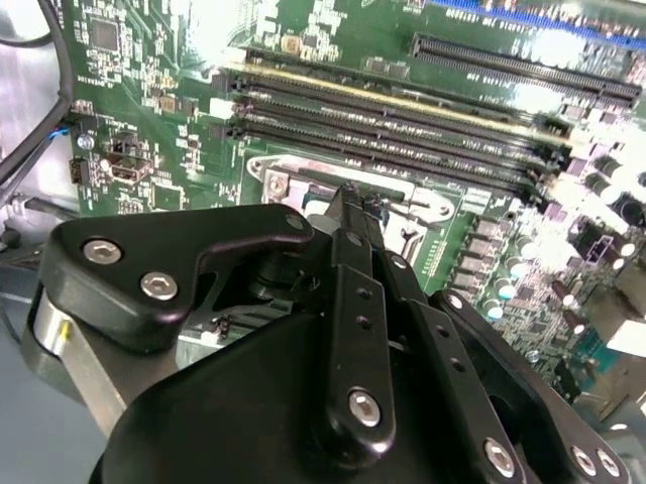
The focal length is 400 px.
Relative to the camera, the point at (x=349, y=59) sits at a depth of 16.8 centimeters.
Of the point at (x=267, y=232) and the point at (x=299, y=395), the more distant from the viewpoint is the point at (x=267, y=232).
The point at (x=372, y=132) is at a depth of 17.8 centimeters.
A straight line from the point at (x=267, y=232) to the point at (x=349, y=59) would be 10.2 centimeters long.
